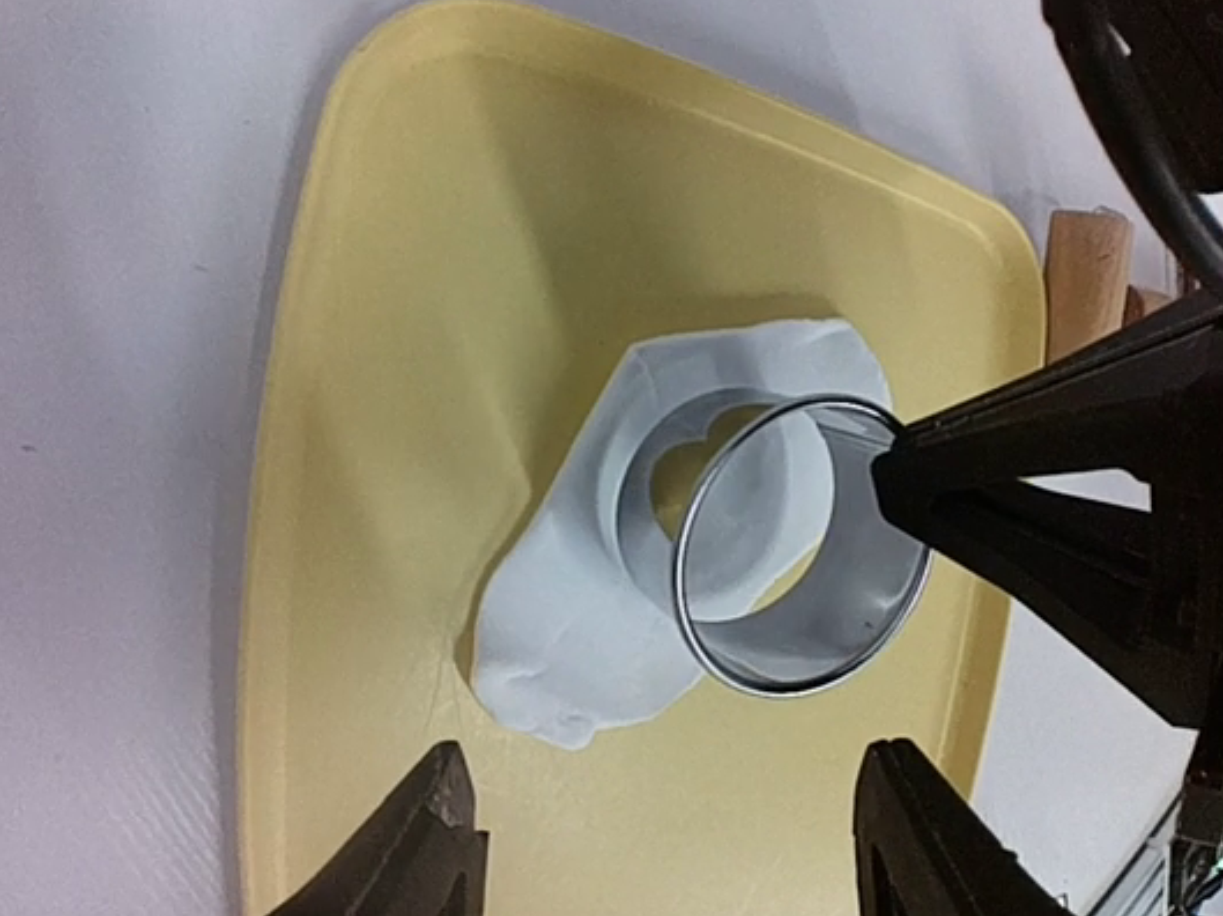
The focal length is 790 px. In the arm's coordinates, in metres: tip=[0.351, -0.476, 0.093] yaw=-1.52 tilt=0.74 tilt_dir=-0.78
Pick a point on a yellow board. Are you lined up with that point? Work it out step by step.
Yellow board: at (401, 368)
Where the gripper would land if lowered straight down: (477, 627)
Gap right in the image: about -0.015 m
Gap up in the image: about 0.056 m
Image right, in the arm's axes = (cos(yaw), sin(yaw)) = (cos(-1.52), sin(-1.52)) = (0.051, -0.999)
Image up, in the arm's axes = (-sin(yaw), cos(yaw)) = (0.999, 0.051)
Move = gap right * image right + gap up * image up = -0.015 * (0.051, -0.999) + 0.056 * (0.999, 0.051) = (0.055, 0.018) m
Goal = tip + move = (0.351, -0.476) + (0.055, 0.018) = (0.406, -0.458) m
Distance to move = sqrt(0.055^2 + 0.018^2) = 0.058 m
Lined up (within 0.02 m)? 0.058 >= 0.02, so no
